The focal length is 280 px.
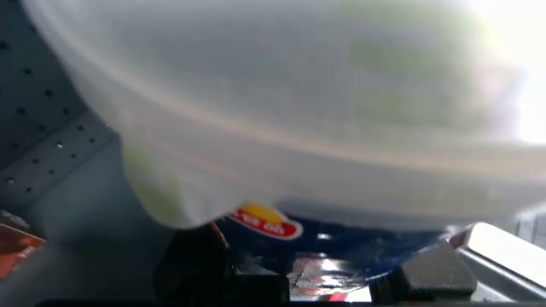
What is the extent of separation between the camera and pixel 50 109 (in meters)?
0.260

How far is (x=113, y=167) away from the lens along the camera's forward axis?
31.5 centimetres

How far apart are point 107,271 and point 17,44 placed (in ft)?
0.661

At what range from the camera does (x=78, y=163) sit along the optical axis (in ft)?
1.027

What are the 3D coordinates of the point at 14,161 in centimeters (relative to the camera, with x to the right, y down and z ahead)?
(-23.5, 0.5, 25.7)

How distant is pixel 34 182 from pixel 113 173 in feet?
0.228

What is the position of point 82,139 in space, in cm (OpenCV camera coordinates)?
(-20.4, -1.8, 30.1)

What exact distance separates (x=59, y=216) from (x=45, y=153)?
0.210ft

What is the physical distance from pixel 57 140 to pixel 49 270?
4.86 inches

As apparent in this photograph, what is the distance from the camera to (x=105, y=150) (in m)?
0.326

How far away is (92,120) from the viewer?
30.1 centimetres

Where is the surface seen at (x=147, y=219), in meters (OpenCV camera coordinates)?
(-0.128, 0.065, 0.288)

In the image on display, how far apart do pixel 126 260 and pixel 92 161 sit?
125 mm

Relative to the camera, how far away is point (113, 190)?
302 millimetres

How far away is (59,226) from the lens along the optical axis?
0.916 feet

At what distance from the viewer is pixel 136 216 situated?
0.948 feet

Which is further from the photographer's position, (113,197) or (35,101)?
(113,197)

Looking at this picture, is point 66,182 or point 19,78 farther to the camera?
point 66,182

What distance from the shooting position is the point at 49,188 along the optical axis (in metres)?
0.298
